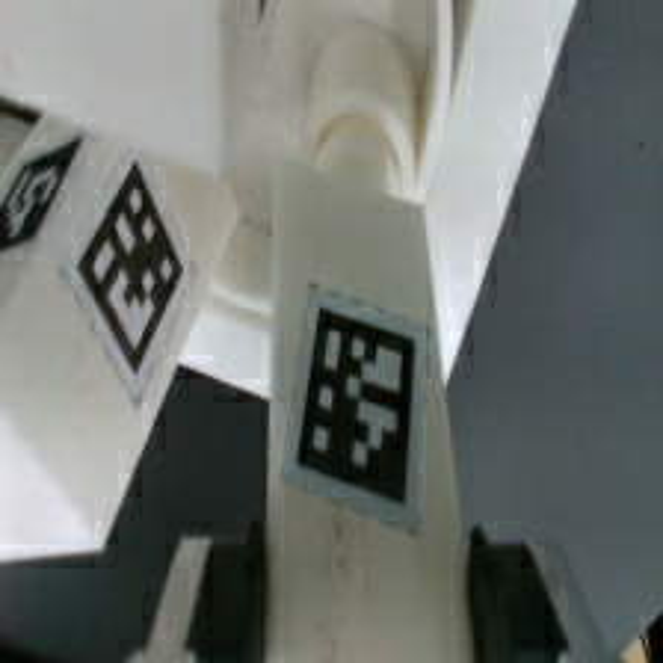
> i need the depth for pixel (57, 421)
9.4 cm
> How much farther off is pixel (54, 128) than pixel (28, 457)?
2.5 cm
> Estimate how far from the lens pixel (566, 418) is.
20.0 cm
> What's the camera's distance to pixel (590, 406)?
19.5 cm
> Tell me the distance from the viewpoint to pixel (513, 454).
21.4 cm
